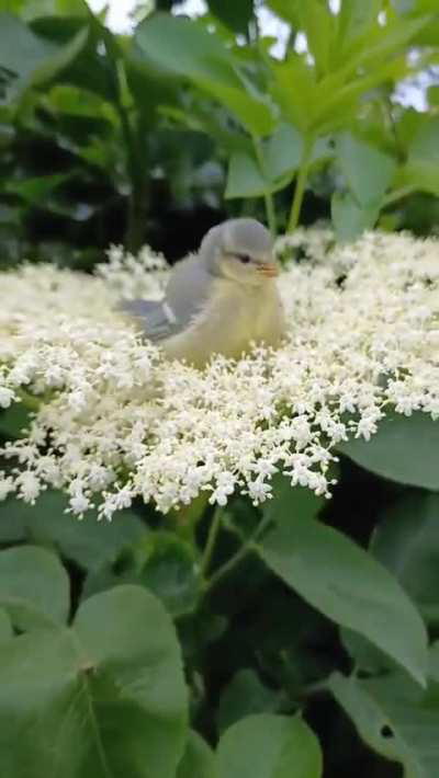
width of the bird @ <217, 297> in scene:
4.6 cm
sensor-to-green leaf @ <349, 588> distance:
52.0 cm
